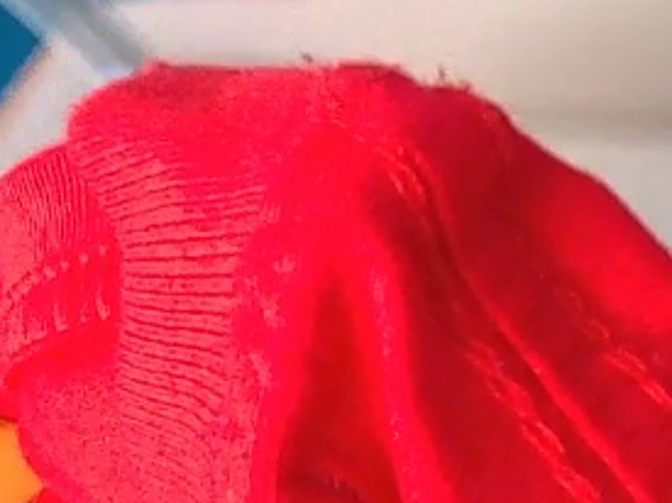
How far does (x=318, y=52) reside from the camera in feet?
2.051

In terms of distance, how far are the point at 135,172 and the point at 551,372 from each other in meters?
0.049

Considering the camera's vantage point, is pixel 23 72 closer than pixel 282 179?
No

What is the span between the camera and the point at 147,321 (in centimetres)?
9.5

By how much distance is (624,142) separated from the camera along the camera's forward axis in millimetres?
492

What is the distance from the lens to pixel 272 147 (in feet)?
0.277

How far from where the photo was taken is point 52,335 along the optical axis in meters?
0.115

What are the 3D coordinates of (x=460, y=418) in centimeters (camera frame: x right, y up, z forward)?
(0.9, -1.2, 6.5)

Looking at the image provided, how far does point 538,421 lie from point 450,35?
0.478m

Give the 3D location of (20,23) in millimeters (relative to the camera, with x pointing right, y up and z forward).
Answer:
(-239, 173, 753)

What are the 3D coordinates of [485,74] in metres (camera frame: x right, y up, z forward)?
(0.083, 0.098, 0.537)

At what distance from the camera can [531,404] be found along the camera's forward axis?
67 millimetres

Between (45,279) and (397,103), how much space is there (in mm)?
56

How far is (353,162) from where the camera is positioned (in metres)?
0.076

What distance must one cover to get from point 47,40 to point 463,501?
2.501 ft

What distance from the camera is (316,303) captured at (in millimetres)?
71

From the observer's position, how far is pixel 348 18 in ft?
1.864

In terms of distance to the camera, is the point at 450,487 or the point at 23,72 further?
the point at 23,72
